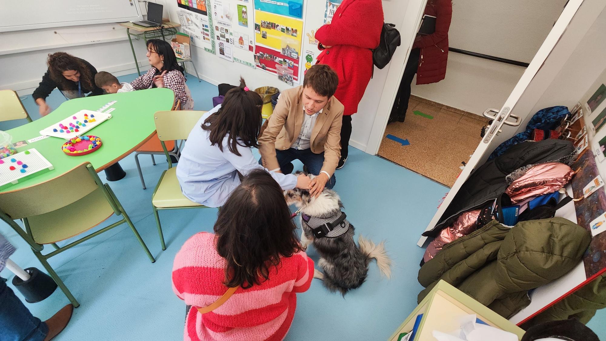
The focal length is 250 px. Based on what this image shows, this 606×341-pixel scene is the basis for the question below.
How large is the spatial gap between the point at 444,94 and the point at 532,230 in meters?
3.65

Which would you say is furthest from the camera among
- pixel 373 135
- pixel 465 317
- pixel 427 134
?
pixel 427 134

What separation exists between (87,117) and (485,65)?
461 centimetres

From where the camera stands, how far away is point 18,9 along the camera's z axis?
10.5 feet

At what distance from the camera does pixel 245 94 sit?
1.26 metres

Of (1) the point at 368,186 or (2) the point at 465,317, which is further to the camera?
(1) the point at 368,186

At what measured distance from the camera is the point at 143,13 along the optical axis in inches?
170

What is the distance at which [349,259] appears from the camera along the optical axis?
1.54 m

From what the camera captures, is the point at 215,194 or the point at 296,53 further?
the point at 296,53

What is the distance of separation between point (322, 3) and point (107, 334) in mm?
3066

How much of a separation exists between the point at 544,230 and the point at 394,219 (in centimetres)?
131

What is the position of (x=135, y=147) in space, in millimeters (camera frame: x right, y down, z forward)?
(-1069, -147, 1601)

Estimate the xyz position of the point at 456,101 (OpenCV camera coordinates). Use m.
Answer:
(2.44, -1.09, 3.96)

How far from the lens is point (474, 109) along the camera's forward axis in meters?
3.87

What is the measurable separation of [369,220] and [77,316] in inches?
82.7

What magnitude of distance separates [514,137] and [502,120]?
0.70 m

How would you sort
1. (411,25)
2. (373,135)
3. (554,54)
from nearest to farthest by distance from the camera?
1. (554,54)
2. (411,25)
3. (373,135)

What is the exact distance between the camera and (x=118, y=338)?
1423 mm

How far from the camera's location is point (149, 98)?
83.8 inches

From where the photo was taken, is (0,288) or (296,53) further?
(296,53)

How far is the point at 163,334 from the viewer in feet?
4.77

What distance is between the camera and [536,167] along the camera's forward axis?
135 centimetres

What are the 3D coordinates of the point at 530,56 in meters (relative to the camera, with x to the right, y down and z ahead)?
(2.94, -1.47, 3.23)
